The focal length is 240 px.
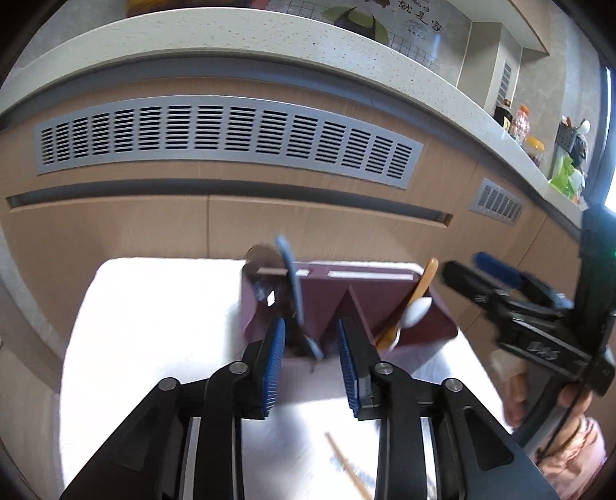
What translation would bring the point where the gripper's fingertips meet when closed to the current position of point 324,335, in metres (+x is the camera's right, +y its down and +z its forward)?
(0.017, 0.043, 0.106)

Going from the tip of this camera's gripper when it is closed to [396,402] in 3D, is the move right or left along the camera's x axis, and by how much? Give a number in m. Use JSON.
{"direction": "right", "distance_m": 0.027}

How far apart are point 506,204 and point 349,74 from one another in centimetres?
51.7

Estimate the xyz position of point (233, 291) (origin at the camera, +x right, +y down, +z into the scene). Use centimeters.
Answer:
(-9.8, 4.1, 29.7)

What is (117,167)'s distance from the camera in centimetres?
21.1

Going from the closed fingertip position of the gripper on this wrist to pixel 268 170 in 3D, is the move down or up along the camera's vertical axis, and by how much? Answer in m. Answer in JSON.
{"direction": "up", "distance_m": 0.147}

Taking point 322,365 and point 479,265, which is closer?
point 322,365

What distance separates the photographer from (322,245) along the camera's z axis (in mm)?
380

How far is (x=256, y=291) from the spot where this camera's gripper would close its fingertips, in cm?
5.5

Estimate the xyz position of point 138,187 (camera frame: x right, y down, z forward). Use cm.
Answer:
(-22.6, -9.6, 24.5)

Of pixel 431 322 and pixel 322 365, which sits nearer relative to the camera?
pixel 322 365

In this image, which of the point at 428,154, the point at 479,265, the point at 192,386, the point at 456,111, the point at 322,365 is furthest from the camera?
the point at 428,154

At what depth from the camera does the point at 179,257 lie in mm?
322

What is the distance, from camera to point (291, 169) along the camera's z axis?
286 mm

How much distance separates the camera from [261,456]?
5.96 inches

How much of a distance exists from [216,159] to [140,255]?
0.193m

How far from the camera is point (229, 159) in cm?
25.5

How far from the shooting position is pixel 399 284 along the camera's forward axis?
226 mm

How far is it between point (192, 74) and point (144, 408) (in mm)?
291

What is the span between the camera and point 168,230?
29.2 cm

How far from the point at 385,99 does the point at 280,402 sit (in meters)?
0.369

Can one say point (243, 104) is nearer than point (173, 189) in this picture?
Yes

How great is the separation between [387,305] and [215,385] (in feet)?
0.680

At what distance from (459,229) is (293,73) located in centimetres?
44.4

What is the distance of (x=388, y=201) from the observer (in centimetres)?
36.3

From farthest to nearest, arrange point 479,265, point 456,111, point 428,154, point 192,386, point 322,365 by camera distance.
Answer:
point 428,154, point 456,111, point 479,265, point 322,365, point 192,386

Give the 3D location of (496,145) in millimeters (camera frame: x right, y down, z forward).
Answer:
(339, -208, 289)
